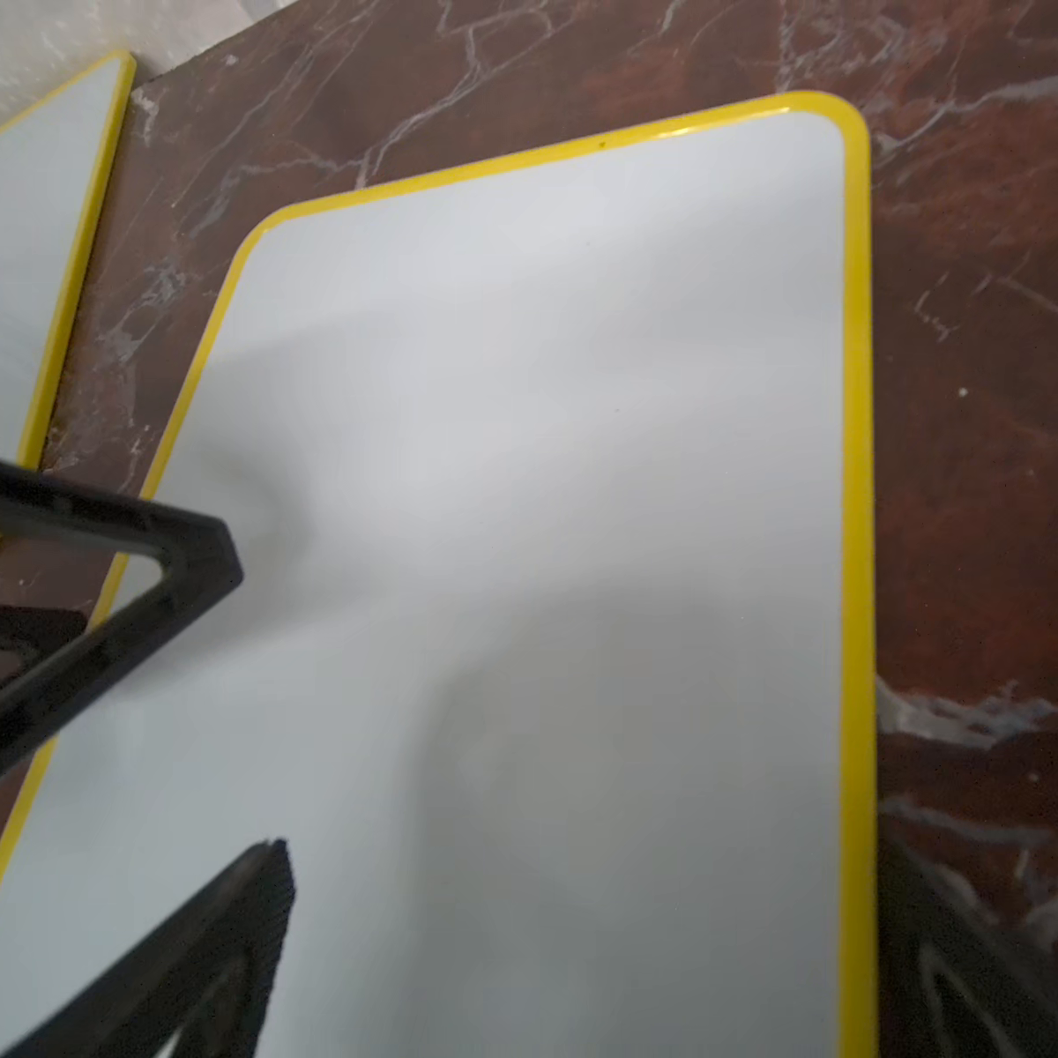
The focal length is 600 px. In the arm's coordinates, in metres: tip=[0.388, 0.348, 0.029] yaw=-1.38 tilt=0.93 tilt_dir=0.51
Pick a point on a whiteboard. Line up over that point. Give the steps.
Whiteboard: at (517, 435)
Going straight down, the gripper lands at: (616, 862)
Error right in the image: about -0.025 m
Error up in the image: about 0.089 m
Image right, in the arm's axes = (cos(yaw), sin(yaw)) = (cos(-1.38), sin(-1.38)) = (0.190, -0.982)
Image up, in the arm's axes = (-sin(yaw), cos(yaw)) = (0.982, 0.190)
Move = error right * image right + error up * image up = -0.025 * (0.190, -0.982) + 0.089 * (0.982, 0.190) = (0.083, 0.041) m
Target = tip + move = (0.388, 0.348) + (0.083, 0.041) = (0.471, 0.389) m
Distance to move = sqrt(0.083^2 + 0.041^2) = 0.093 m
Lined up before the move (within 0.02 m)? 0.093 >= 0.02, so no
